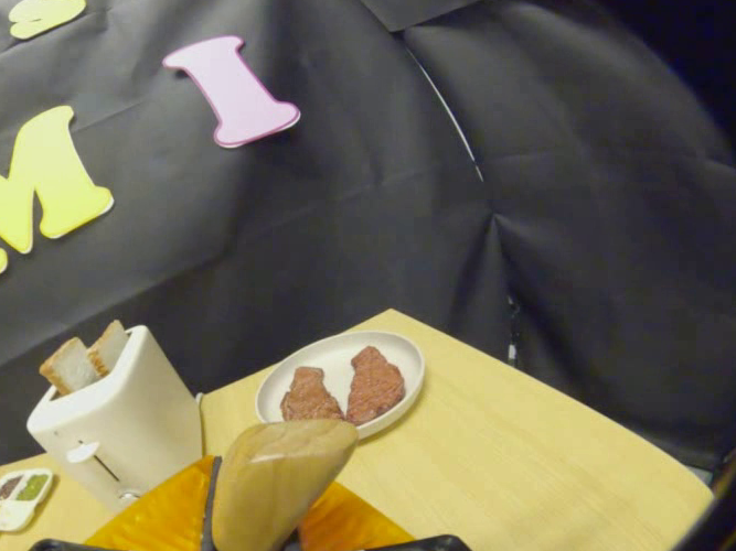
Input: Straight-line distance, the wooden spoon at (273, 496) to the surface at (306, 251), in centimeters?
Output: 57.6
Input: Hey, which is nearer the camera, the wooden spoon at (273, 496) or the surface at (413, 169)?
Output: wooden spoon at (273, 496)
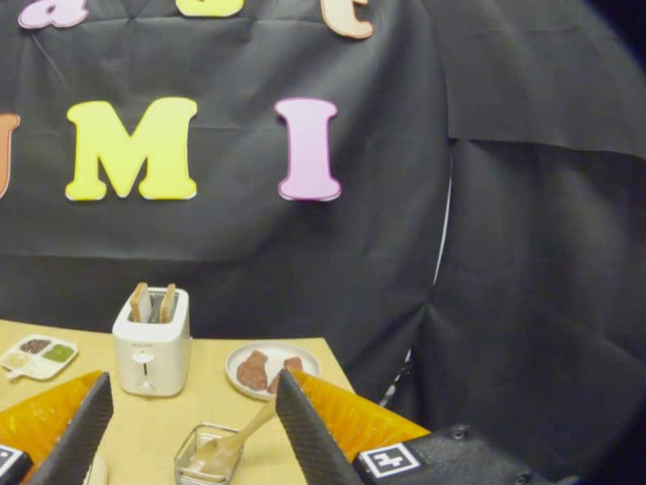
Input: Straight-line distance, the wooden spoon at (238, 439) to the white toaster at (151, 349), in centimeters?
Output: 24.2
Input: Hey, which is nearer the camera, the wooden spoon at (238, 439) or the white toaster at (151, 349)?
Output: wooden spoon
